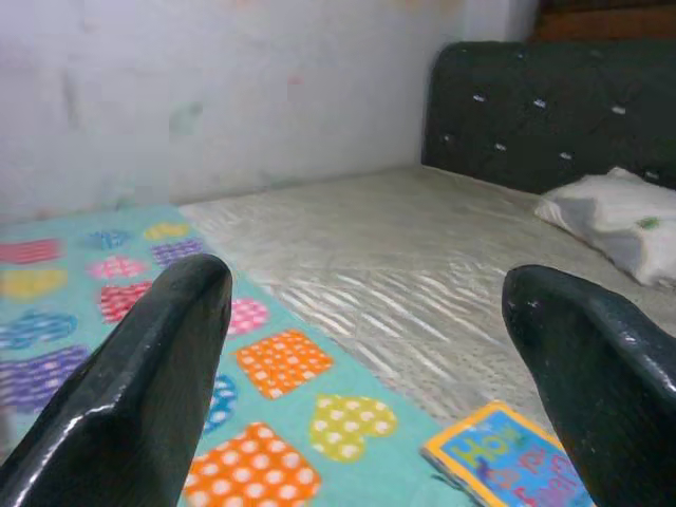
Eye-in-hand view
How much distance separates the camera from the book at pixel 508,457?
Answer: 533 mm.
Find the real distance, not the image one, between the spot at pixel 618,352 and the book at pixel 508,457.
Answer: 550 mm.
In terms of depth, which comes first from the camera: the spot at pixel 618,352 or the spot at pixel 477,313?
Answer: The spot at pixel 618,352.
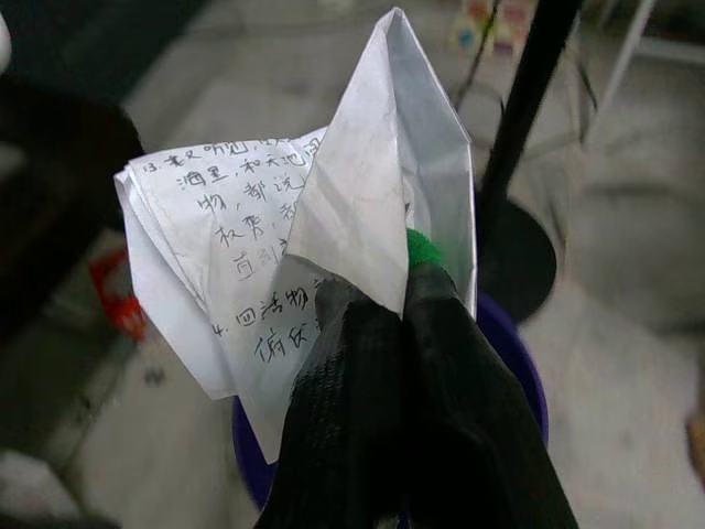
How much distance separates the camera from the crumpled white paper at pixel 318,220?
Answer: 92 mm.
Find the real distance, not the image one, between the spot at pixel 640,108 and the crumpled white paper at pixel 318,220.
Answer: 1047 mm.
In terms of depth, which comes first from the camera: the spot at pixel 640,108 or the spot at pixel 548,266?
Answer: The spot at pixel 548,266.
